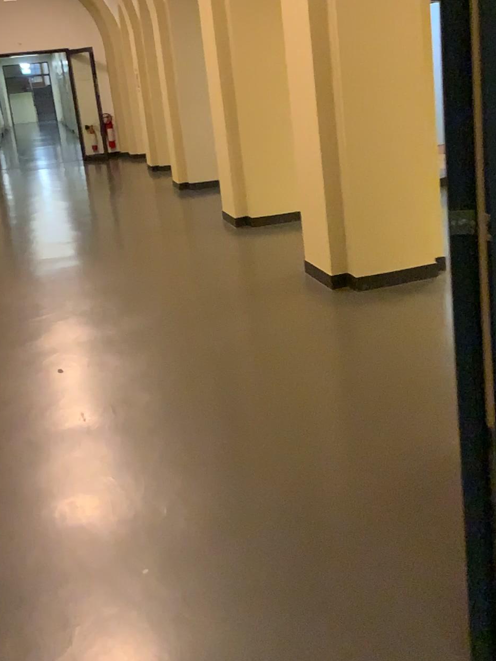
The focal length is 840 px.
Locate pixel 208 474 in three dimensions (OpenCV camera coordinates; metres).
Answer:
(-0.14, 0.52, 3.15)

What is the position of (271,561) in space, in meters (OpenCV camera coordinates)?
(0.07, 0.68, 2.57)

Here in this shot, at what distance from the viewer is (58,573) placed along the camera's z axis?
8.63 ft

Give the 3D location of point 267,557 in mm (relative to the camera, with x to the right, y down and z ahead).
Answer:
(60, 678, 2595)

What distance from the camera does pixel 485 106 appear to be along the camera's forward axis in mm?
1528

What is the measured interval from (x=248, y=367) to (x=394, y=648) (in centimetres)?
217

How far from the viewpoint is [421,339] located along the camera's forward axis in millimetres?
4292

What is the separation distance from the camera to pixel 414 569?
2443 millimetres

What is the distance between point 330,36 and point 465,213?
349cm

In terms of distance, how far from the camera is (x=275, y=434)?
134 inches

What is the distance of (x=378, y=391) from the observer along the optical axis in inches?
146

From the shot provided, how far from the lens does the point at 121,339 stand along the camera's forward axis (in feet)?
15.8

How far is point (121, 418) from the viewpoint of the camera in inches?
147

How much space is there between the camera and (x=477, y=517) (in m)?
1.83
